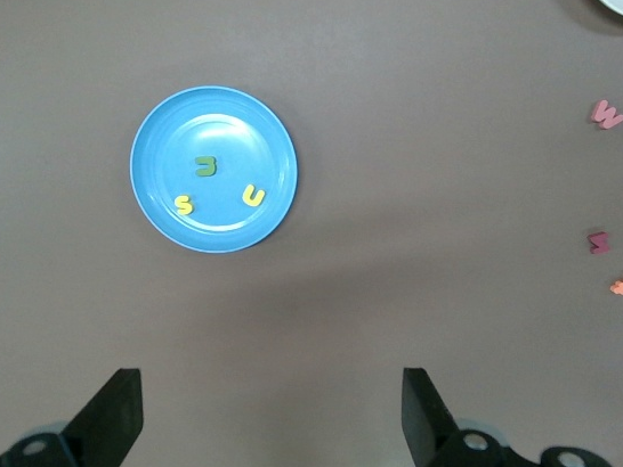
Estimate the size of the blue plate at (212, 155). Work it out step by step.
Real size ~ 19.8 cm
Opposite edges: (131, 169), (297, 169)
Size in pixels = 297 - 131 = 166 px
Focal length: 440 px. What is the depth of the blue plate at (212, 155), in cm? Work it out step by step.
Distance from the camera = focal length * real size / size in pixels = 440 * 19.8 / 166 = 52.5 cm
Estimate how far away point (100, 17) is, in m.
0.514
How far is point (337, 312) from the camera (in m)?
0.576
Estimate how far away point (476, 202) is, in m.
0.547
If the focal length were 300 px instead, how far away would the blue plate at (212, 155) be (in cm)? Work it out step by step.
Distance from the camera = focal length * real size / size in pixels = 300 * 19.8 / 166 = 35.8 cm
